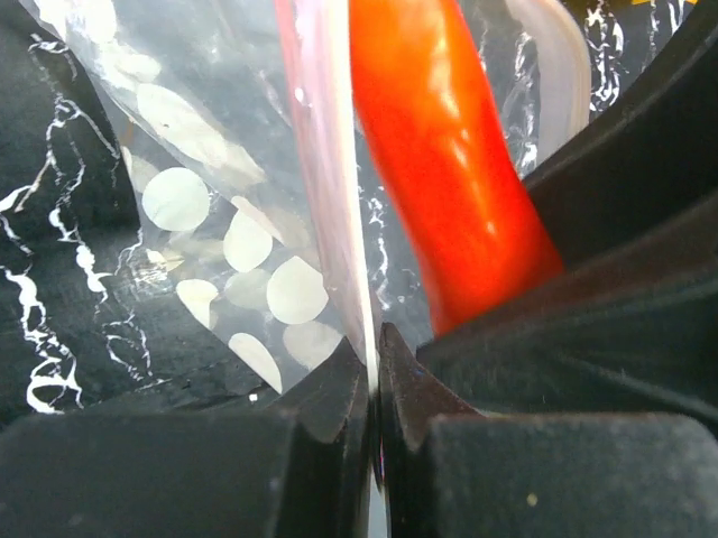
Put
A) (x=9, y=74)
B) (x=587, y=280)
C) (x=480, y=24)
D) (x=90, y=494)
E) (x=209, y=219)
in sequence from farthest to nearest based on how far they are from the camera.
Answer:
(x=480, y=24) > (x=209, y=219) > (x=9, y=74) > (x=587, y=280) > (x=90, y=494)

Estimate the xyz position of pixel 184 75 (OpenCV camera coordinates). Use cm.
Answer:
(-10.2, -11.3, 28.9)

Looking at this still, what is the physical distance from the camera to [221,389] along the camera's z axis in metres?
0.343

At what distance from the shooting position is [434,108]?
0.095 m

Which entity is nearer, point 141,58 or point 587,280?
point 587,280

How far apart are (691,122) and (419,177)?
0.230 feet

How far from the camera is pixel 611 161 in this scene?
0.400ft

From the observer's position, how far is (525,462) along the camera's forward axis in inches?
1.20

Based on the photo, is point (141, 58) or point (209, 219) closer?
point (141, 58)

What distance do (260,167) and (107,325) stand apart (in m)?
0.135

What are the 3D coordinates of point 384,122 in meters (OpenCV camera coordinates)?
(0.005, -0.030, 0.100)

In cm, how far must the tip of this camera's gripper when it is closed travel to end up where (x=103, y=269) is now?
21.2

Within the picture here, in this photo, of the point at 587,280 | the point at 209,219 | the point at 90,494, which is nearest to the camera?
the point at 90,494

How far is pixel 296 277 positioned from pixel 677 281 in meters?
0.268

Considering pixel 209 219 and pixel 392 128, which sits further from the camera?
pixel 209 219

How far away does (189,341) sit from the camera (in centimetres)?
32.4

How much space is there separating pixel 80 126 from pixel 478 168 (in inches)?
10.01

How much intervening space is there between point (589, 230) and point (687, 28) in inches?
2.10

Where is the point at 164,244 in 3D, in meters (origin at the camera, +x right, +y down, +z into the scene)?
(-0.120, -0.015, 0.305)

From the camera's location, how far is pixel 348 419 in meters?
0.077

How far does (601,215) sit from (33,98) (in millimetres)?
280

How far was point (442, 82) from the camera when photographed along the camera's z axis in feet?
0.307

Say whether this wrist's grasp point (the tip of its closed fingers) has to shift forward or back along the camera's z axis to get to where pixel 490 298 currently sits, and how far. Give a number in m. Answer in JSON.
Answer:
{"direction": "back", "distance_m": 0.040}

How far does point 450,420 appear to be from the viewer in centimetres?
3.4

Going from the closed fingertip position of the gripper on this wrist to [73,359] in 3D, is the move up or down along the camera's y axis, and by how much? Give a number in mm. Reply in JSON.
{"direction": "down", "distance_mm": 35}

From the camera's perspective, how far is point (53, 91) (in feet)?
0.864

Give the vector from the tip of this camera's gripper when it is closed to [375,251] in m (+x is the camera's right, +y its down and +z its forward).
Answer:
(0.008, -0.032, 0.225)
